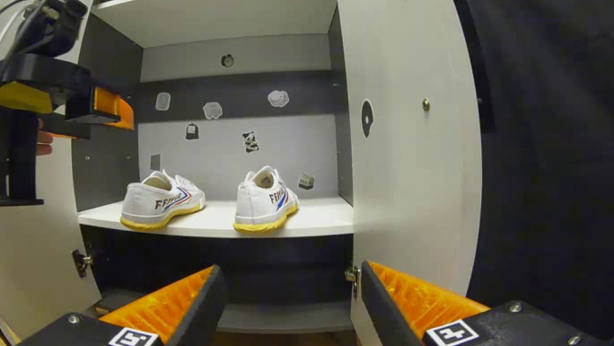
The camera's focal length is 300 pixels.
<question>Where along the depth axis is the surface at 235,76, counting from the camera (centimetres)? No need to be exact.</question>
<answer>65 centimetres</answer>
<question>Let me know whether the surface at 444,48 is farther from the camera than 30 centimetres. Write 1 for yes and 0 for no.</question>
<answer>0</answer>
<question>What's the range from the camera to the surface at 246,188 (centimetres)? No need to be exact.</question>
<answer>35 centimetres</answer>
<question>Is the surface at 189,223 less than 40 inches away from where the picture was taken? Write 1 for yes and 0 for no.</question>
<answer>1</answer>
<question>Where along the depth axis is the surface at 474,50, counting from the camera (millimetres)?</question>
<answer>819 millimetres</answer>
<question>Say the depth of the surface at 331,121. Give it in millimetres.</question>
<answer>674 millimetres</answer>
